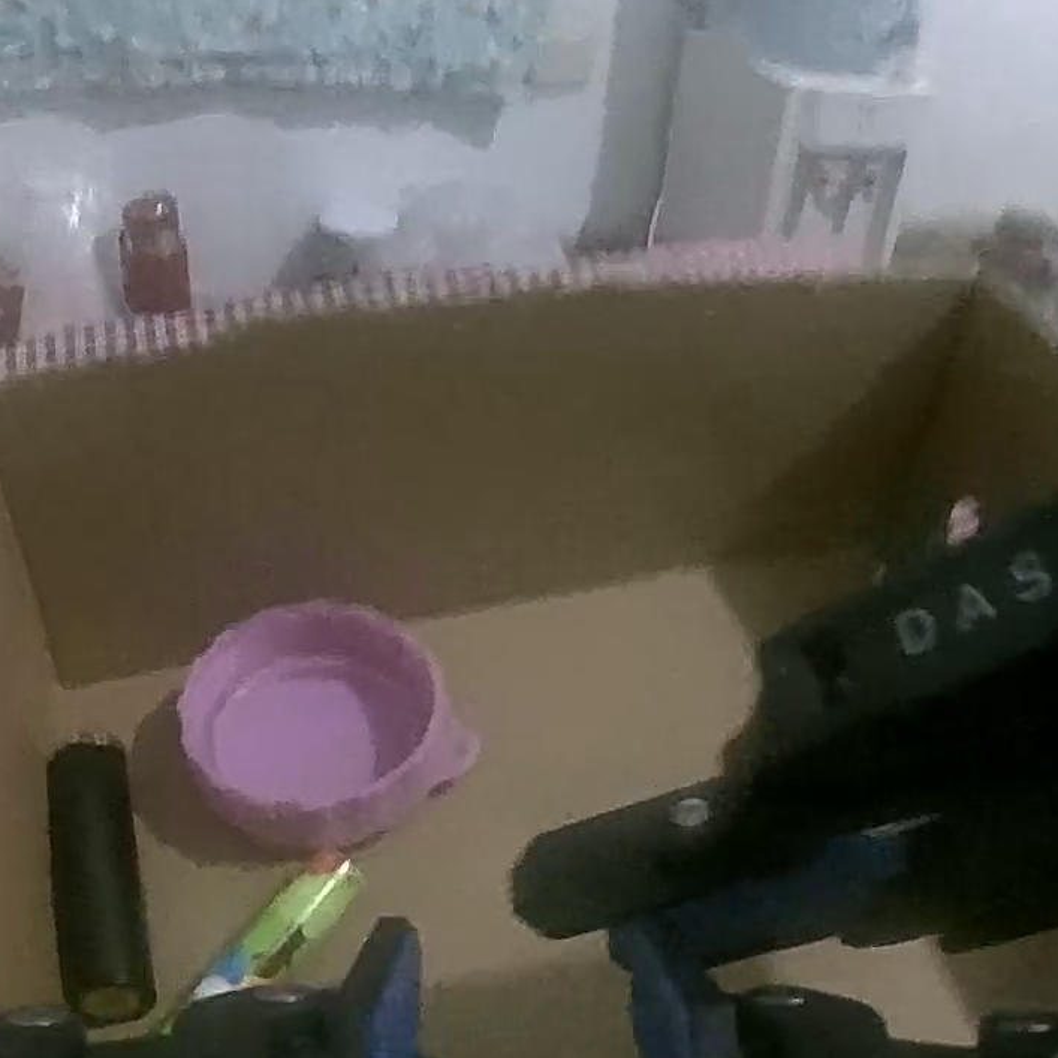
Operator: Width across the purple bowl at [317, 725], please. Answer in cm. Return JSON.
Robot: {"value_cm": 7.4}
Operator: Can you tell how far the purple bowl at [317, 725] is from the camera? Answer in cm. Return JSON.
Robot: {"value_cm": 31.8}
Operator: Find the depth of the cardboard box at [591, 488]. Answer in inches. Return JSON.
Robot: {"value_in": 13.8}
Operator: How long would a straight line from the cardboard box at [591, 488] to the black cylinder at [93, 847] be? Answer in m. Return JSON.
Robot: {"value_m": 0.186}
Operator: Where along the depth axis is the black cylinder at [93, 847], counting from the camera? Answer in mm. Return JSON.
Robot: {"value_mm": 279}
